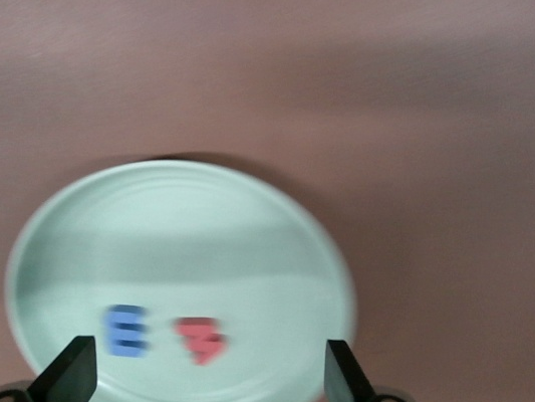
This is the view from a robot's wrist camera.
Q1. how far left-right is the green plate seen at (92,227) relative to the hand
A1. left by 7.5 centimetres

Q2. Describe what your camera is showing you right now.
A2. A pale green round plate sits on a plain brown surface, with a blue piece shaped like the letter E and a red letter-like piece lying on it. Two black gripper fingers reach in from the bottom edge, and the picture is slightly blurry.

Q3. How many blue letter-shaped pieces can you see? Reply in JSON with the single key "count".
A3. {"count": 1}

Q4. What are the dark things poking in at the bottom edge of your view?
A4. They are the two black fingers of the gripper.

Q5. vertical gripper-frame offset to the green plate seen at (92,227)?
A5. up by 4.6 centimetres

